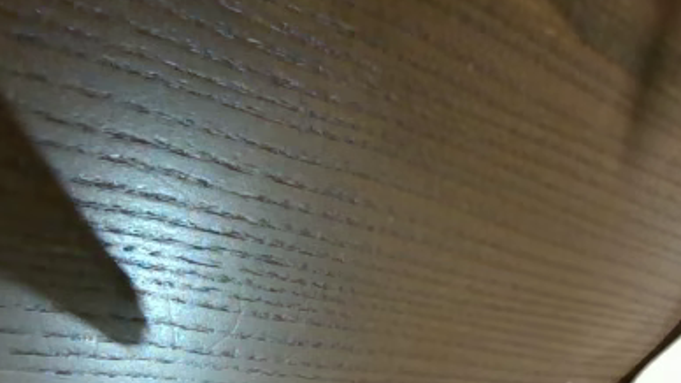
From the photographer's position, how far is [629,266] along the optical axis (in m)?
0.134

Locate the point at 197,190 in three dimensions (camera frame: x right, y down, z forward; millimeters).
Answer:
(-22, 0, 93)

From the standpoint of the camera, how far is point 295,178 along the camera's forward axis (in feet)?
0.316

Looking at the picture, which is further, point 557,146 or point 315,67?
point 557,146

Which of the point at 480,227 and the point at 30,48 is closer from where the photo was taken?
the point at 30,48

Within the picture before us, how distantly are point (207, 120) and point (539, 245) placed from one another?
0.075 metres

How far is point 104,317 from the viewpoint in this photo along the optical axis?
10.2 centimetres

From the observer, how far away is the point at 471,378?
0.142m

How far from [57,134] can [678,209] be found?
5.01 inches

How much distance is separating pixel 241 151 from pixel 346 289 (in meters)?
0.037

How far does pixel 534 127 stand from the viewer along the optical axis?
10.3 centimetres

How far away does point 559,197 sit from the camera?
115 millimetres

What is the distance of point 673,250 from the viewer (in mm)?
135

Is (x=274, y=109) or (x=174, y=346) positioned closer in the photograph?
(x=274, y=109)

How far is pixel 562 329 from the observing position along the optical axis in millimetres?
141

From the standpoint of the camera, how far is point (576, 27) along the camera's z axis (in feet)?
0.307

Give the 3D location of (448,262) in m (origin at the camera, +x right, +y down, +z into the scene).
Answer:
(0.023, 0.015, 0.116)

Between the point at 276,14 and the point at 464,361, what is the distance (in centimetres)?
9.5

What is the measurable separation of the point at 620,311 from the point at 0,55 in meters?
0.144

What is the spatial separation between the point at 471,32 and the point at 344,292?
55 mm

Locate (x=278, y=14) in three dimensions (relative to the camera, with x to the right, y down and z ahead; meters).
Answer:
(-0.008, -0.024, 0.081)
